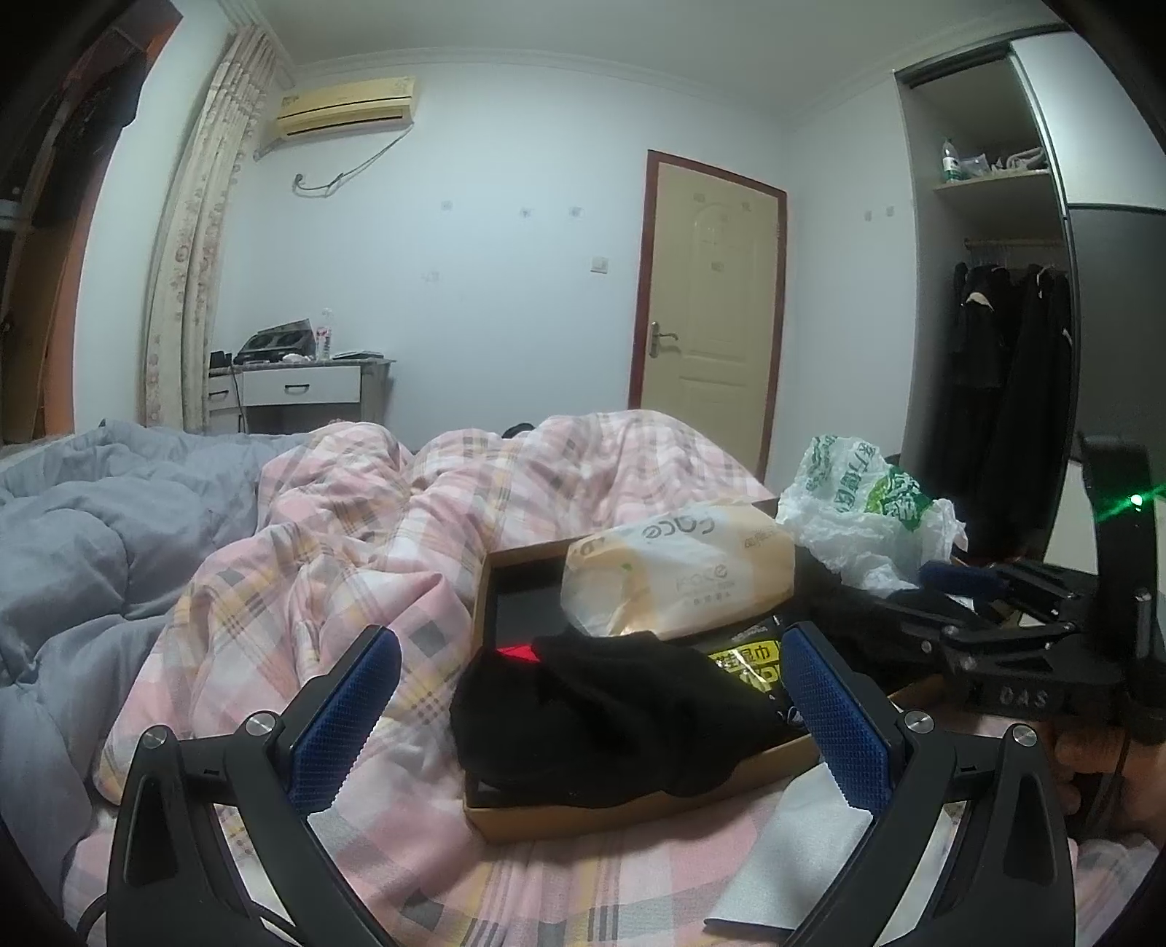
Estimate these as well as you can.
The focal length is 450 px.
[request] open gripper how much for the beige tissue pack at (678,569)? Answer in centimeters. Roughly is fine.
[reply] I'd estimate 8 centimeters.
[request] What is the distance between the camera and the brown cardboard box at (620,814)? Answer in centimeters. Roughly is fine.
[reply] The depth is 15 centimeters.
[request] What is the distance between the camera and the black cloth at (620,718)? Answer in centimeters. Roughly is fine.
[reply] Estimated at 15 centimeters.
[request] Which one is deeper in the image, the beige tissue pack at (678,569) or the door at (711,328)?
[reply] The door is the more distant one.
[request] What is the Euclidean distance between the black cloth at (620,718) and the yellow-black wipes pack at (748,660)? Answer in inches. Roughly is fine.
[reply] Best guess: 3 inches.
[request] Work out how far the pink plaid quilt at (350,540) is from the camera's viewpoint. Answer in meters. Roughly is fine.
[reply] Close to 0.31 meters.
